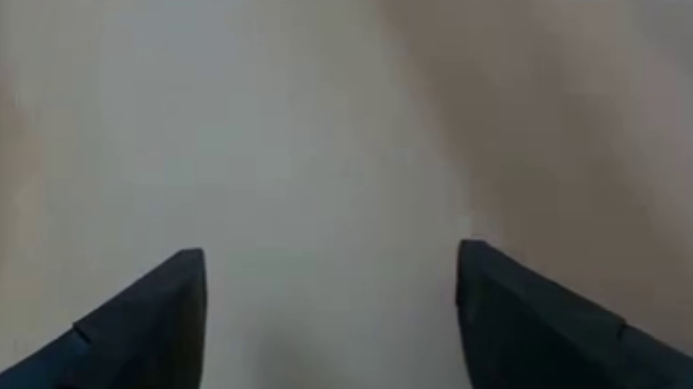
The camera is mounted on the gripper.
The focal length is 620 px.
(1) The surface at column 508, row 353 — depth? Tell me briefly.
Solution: The surface at column 508, row 353 is at a depth of 3.5 inches.
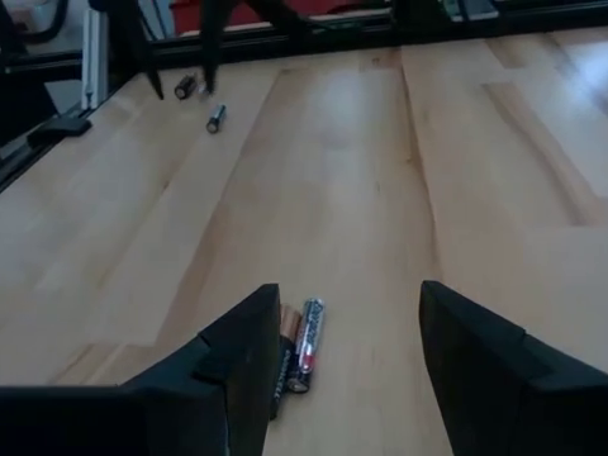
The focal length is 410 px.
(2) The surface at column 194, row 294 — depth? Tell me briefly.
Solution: The surface at column 194, row 294 is at a depth of 8.5 inches.
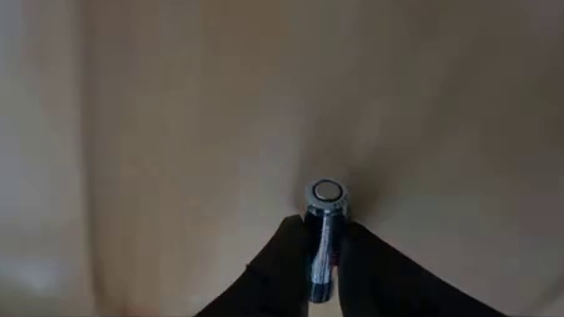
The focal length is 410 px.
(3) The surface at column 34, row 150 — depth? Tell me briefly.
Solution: The surface at column 34, row 150 is at a depth of 4.6 inches.
